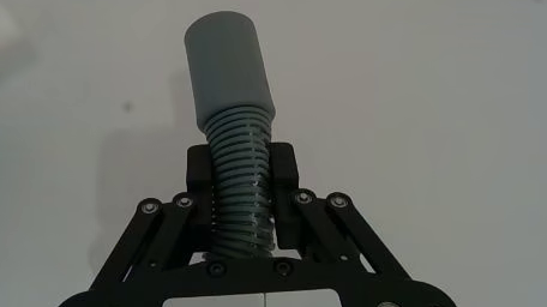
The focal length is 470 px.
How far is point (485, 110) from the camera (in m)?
0.21
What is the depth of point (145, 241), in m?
0.14
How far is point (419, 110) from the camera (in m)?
0.21
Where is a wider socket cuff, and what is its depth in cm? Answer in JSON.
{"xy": [227, 68], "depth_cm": 17.1}
